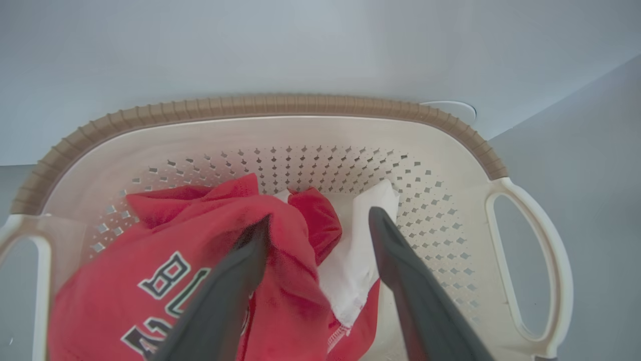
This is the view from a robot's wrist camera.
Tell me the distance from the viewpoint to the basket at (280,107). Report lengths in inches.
It's about 6.5 in away.
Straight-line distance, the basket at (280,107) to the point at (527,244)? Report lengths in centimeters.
Somewhere around 40.6 cm.
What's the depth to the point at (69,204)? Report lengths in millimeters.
169 mm, roughly.
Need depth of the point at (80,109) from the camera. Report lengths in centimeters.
About 15.1 cm from the camera.
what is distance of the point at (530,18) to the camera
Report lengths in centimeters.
Its depth is about 12.2 cm.
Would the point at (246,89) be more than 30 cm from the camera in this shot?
No
